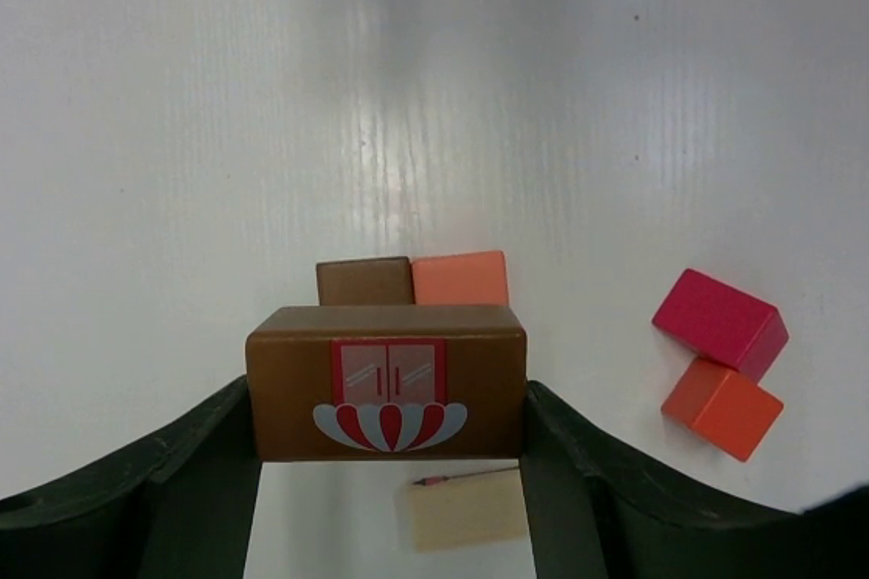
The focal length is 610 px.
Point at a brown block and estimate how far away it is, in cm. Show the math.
Position in the image: (349, 381)
Edge pixels: (250, 384), (525, 380)
Apparent size = √((525 − 250)² + (384 − 380)²) = 275 px
Physical size ≈ 5.8 cm
Depth = focal length × physical size / apparent size = 610 × 5.8 / 275 = 12.9 cm
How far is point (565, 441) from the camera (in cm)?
10.3
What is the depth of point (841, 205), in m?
0.266
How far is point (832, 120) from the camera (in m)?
0.263
